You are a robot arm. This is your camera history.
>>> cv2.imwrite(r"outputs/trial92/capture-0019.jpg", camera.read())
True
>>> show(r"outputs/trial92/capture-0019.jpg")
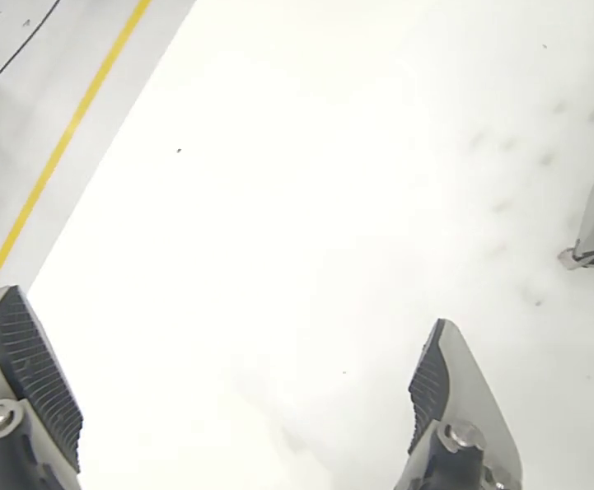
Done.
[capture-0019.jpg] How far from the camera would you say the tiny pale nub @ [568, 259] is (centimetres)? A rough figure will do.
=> 20
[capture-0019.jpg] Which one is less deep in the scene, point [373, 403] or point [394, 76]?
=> point [373, 403]
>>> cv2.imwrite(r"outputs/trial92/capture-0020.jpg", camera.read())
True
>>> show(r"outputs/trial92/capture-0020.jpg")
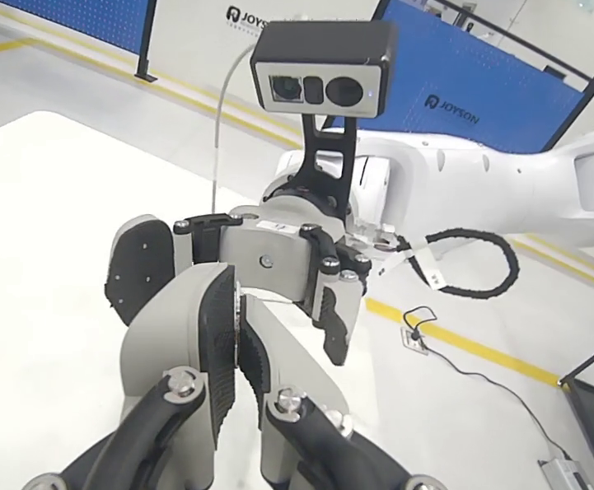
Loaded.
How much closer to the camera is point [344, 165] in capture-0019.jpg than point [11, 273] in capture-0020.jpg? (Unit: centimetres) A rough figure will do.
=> 8
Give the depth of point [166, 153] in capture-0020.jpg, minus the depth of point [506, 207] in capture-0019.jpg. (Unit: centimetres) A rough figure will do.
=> 200
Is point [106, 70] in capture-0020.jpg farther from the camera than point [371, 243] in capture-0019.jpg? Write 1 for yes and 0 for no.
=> 1
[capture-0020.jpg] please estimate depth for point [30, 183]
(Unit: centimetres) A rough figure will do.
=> 46
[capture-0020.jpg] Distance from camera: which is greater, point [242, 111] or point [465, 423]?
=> point [242, 111]
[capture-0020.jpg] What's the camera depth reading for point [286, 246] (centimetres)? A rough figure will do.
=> 22
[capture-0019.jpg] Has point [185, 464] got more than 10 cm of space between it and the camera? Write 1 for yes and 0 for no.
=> 1
